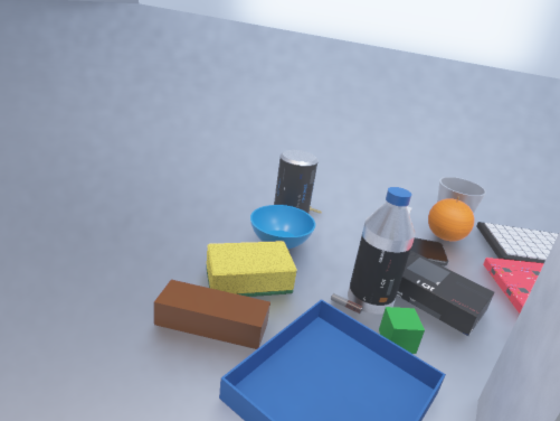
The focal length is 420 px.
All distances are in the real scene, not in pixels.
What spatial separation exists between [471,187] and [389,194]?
427 mm

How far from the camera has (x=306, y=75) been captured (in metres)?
2.194

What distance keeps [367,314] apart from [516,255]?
1.140 feet

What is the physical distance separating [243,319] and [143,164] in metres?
0.546

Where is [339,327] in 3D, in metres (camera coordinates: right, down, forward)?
(0.074, 0.145, 0.519)

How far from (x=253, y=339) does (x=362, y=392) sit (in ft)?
0.431

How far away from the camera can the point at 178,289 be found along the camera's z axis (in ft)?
1.660

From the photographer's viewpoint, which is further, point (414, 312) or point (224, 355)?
point (414, 312)

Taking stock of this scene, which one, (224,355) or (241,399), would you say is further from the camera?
(224,355)

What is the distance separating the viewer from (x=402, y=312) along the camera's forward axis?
1.668ft

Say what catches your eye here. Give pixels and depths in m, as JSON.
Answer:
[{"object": "sponge", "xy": [250, 268], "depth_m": 0.549}, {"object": "bottle", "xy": [382, 253], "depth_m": 0.516}, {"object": "block", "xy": [211, 314], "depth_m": 0.475}, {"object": "bowl", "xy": [282, 224], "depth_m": 0.722}]

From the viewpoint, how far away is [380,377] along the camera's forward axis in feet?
1.511

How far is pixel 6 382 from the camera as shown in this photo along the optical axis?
0.412 meters

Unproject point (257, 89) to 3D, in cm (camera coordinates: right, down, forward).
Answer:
(-9.2, -50.4, 173.0)

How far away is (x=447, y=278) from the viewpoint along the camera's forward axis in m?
0.594

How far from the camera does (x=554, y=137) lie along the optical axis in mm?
1677

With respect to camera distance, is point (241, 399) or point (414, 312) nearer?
point (241, 399)

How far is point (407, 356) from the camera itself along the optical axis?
0.464 metres
